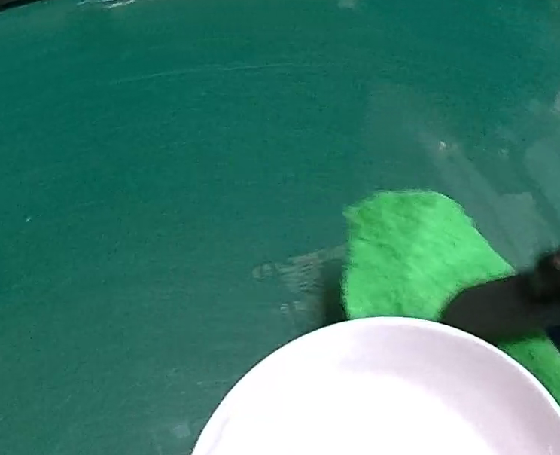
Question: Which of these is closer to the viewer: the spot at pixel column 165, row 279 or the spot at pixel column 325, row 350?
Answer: the spot at pixel column 325, row 350

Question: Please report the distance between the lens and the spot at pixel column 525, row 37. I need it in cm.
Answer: 36.7 cm

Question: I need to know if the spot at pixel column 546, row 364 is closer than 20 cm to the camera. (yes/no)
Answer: yes

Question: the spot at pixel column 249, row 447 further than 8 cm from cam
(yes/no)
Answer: yes

